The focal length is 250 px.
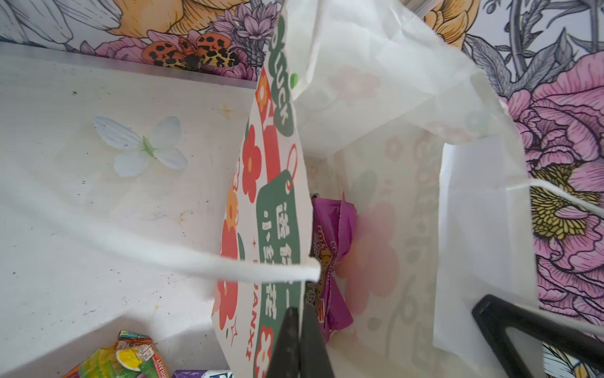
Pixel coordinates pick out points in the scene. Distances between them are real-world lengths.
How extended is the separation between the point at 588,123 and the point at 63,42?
0.691 m

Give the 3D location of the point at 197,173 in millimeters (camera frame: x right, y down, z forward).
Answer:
(-159, -23, 371)

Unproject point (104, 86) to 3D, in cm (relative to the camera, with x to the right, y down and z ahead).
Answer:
(-27.0, -13.0, 33.0)

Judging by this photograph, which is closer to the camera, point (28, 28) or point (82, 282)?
point (82, 282)

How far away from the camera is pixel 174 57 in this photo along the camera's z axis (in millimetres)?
402

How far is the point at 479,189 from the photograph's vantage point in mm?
156

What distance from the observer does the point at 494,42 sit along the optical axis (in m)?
0.372

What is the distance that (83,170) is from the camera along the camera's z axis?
0.291 m

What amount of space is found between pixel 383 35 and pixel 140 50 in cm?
38.6

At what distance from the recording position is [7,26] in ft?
0.920

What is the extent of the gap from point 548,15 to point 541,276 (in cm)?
34.0

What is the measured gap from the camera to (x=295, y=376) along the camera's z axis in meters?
0.065

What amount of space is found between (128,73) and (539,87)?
58.8 cm

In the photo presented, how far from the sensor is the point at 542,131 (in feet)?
1.141

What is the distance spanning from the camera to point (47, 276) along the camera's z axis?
0.814ft

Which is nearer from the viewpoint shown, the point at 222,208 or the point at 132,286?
the point at 132,286

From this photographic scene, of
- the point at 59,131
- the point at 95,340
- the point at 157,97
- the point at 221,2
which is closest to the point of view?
the point at 95,340

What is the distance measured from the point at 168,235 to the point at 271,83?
0.286 meters

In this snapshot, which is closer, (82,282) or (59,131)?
(82,282)

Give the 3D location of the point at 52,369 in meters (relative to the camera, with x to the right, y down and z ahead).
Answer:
(-0.232, 0.156, 0.232)

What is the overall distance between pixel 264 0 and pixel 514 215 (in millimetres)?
391

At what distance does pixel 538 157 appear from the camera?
355 millimetres

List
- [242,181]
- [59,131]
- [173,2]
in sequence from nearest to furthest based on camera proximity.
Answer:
[242,181]
[59,131]
[173,2]
